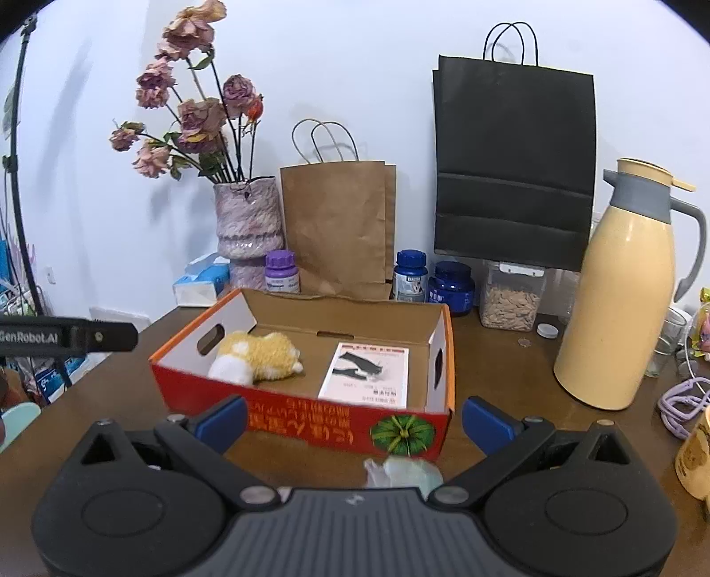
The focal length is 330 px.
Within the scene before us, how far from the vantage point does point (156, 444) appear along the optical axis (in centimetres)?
7.3

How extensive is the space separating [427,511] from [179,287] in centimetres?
66.5

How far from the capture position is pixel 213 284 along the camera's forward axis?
1.948 feet

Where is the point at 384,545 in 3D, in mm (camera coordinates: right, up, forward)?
(4, -35, 43)

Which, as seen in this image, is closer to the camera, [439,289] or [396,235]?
[439,289]

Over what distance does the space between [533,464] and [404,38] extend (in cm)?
65.4

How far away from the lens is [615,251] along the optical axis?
0.282 metres

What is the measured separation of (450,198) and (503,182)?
0.285 ft

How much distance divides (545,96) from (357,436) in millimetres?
519

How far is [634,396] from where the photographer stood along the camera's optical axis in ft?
1.072

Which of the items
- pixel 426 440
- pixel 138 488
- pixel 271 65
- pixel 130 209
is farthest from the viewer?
pixel 130 209

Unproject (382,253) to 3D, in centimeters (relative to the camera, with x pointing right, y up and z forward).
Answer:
(4.5, 11.7, 56.4)

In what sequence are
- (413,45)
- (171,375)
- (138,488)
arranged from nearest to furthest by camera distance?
(138,488), (171,375), (413,45)

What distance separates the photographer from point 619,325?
0.294 metres

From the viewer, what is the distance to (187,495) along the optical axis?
0.050 metres

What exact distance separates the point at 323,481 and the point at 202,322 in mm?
268

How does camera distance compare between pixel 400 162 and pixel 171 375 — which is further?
pixel 400 162

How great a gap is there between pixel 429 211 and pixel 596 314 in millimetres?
355

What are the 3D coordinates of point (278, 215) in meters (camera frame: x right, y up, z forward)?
(-0.149, 0.202, 0.600)

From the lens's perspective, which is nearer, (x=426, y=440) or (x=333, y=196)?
(x=426, y=440)

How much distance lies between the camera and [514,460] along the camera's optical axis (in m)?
0.067

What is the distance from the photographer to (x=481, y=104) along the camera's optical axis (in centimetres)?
38.4

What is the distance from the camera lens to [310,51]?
474 millimetres
